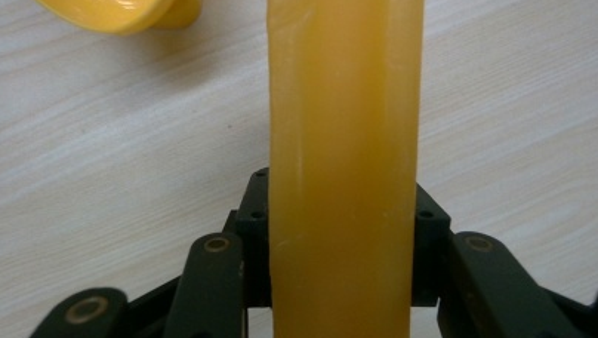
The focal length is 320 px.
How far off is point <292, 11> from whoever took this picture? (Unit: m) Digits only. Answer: 0.062
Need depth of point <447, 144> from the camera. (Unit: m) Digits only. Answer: 0.188
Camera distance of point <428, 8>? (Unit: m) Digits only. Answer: 0.183
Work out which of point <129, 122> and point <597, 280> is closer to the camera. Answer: point <129, 122>
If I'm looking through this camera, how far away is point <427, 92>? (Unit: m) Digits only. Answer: 0.185
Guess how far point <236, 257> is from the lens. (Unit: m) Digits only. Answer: 0.069
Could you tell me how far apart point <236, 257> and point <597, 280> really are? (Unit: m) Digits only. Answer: 0.250
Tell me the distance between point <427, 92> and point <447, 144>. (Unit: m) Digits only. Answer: 0.033
